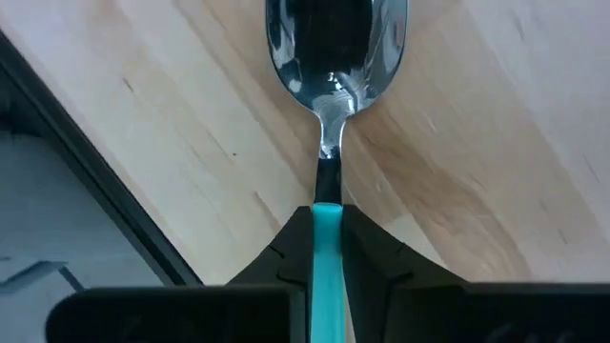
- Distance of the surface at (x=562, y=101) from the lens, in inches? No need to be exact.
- 3 in
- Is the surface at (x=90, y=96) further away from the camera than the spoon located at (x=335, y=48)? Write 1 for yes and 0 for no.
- 1
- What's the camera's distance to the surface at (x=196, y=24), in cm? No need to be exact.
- 10 cm
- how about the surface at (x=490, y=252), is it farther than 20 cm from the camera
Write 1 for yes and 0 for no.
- 0
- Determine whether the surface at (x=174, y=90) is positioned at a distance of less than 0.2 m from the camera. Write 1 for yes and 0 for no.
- 1
